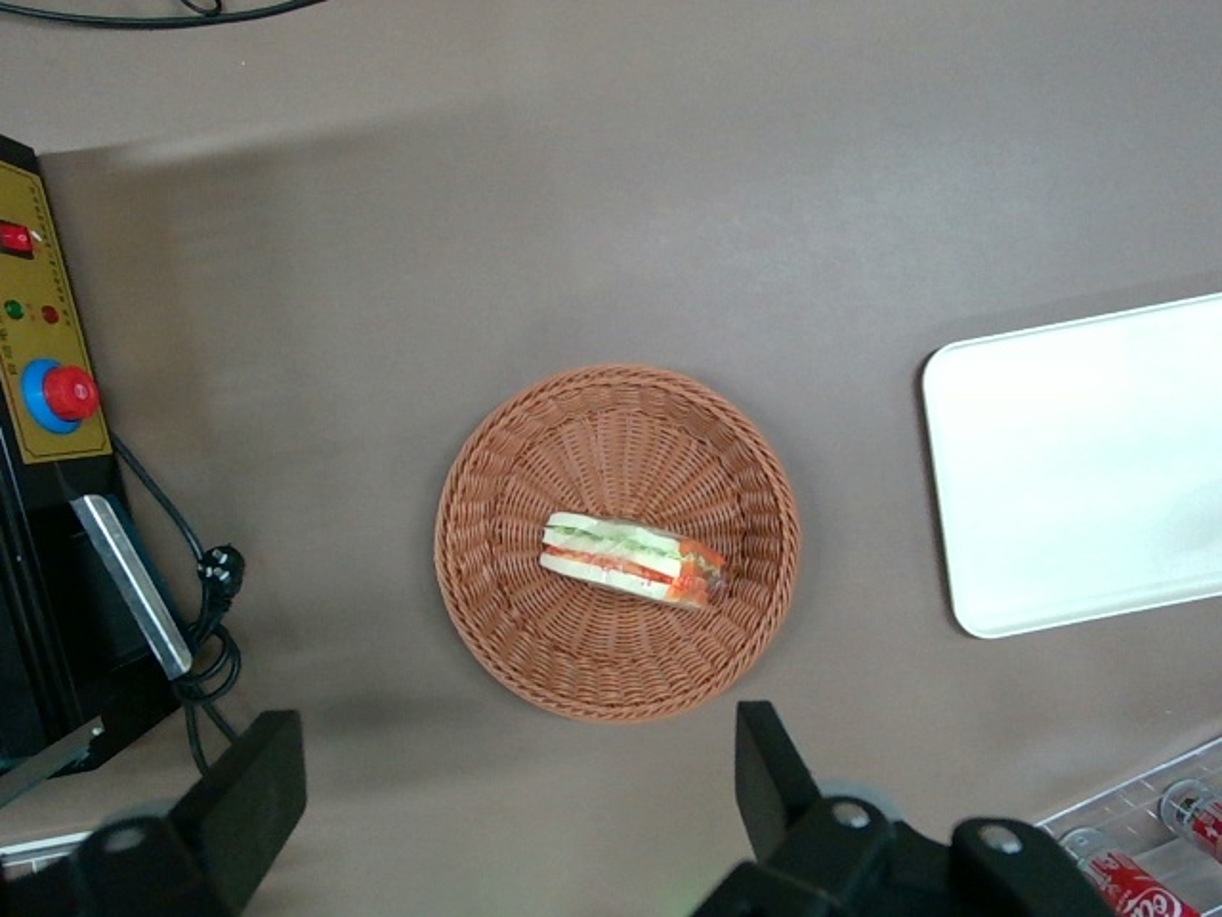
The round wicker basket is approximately 29.1cm in width.
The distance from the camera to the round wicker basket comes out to 63.0cm.
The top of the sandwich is 13.3cm above the table.
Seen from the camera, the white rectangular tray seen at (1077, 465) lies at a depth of 65.0cm.
